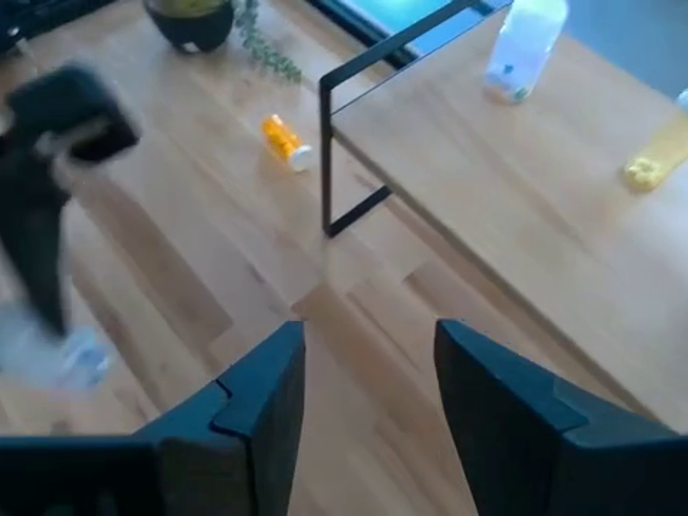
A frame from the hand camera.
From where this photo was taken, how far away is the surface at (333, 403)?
0.366 m
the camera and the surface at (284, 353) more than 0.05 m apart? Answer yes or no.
Yes
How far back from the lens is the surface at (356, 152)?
0.299 m
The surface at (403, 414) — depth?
0.365 m
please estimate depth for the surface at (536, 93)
0.326 m
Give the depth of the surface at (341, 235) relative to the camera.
0.437 m
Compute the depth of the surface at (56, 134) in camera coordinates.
0.212 m
